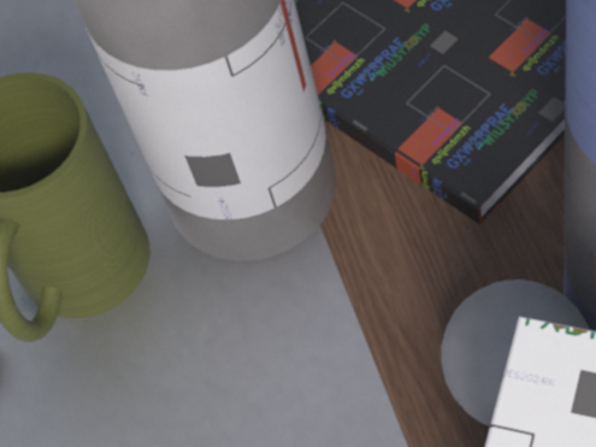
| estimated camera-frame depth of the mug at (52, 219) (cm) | 62.0 |
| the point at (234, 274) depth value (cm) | 69.2 |
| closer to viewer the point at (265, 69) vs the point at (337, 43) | point at (265, 69) |
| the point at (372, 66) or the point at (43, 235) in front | point at (43, 235) |
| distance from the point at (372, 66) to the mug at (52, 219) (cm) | 19.9 |
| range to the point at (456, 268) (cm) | 67.3 |
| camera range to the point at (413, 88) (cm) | 71.4 |
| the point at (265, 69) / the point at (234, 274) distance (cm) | 14.1 |
